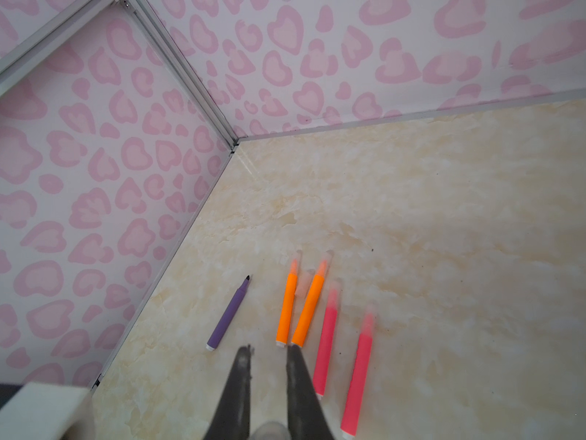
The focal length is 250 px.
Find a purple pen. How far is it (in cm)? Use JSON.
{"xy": [239, 295], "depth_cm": 41.3}
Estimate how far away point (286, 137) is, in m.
0.607
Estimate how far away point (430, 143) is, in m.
0.398
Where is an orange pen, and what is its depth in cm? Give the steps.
Pixel: (315, 290)
Opposite edges: (296, 344), (329, 250)
Span in pixels = sqrt((329 - 296)^2 + (344 - 250)^2) = 100 px
Actual span: about 13.5 cm
Depth = focal length * actual span / span in pixels = 250 * 13.5 / 100 = 33.8 cm
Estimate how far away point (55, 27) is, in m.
0.422
